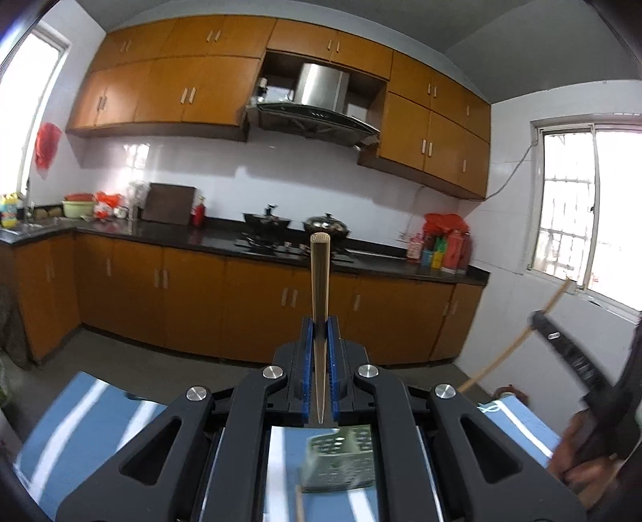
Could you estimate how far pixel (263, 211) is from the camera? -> It's about 70.0 inches away.
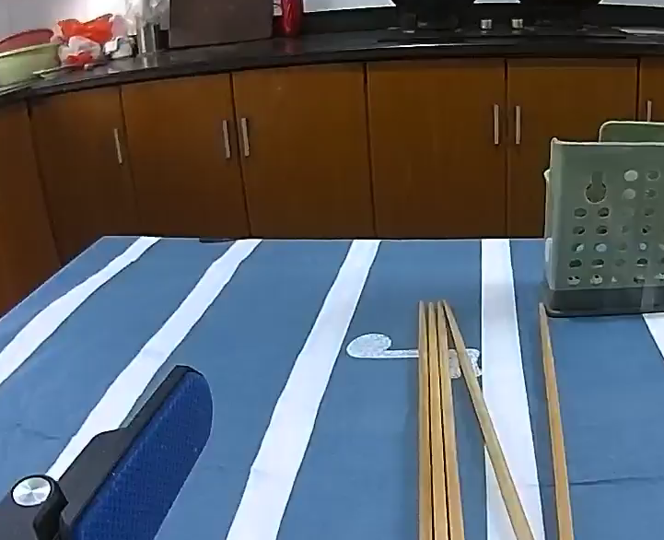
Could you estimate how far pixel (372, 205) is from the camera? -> It's about 62.8 inches away.
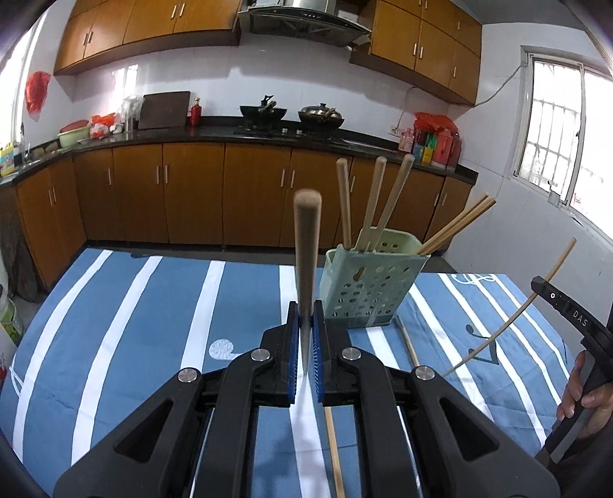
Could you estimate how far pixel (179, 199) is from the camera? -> It's about 49.2 inches away.
